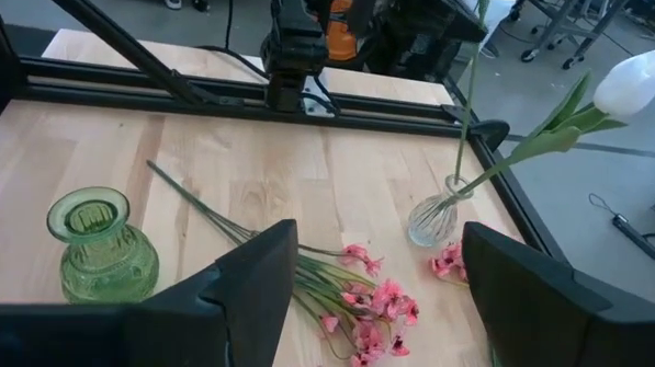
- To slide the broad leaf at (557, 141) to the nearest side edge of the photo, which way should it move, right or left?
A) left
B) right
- B
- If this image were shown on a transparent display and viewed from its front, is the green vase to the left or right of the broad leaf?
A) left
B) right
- A
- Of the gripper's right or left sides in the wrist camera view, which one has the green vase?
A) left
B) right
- A
